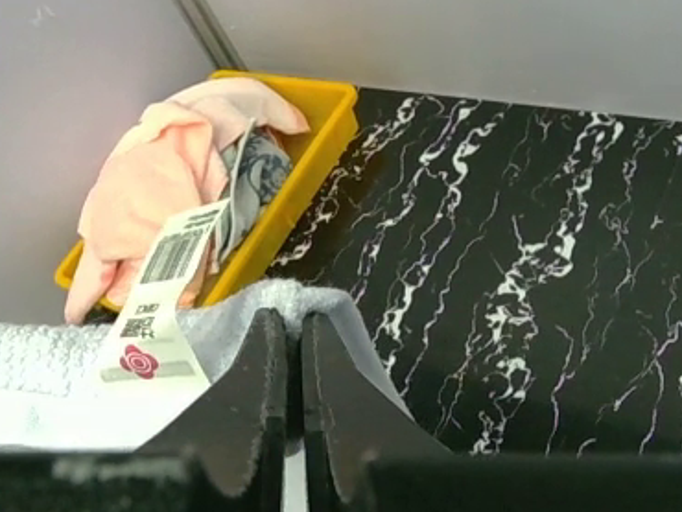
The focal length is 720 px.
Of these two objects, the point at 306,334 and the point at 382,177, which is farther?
the point at 382,177

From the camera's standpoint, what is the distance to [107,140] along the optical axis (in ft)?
3.023

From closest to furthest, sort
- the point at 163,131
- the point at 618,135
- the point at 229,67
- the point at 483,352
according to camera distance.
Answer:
the point at 483,352, the point at 618,135, the point at 163,131, the point at 229,67

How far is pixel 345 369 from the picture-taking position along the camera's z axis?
0.355ft

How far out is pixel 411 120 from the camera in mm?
893

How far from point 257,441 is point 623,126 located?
77.7 centimetres

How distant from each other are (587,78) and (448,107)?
0.561ft

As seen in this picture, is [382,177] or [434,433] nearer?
[434,433]

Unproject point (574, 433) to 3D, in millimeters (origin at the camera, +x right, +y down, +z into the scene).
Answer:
(192, 146, 609)

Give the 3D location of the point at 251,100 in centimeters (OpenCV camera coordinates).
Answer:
(-11.1, -19.3, 88.3)

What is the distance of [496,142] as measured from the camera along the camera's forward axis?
2.701 feet

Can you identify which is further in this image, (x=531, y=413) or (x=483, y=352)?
(x=483, y=352)

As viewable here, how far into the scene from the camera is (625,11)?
0.676 meters

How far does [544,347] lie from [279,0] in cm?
53.7

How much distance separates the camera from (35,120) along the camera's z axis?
83.2 cm

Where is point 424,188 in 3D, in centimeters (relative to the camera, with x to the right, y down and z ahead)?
(9.4, -7.6, 82.2)

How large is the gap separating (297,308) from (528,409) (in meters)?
0.532

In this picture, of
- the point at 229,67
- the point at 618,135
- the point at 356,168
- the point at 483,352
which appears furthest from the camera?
the point at 229,67

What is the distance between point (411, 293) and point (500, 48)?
28.8 cm

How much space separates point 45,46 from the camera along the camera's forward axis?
818 mm

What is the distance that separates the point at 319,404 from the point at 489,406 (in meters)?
0.580

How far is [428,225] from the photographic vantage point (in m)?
0.789

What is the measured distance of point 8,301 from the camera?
85.8cm
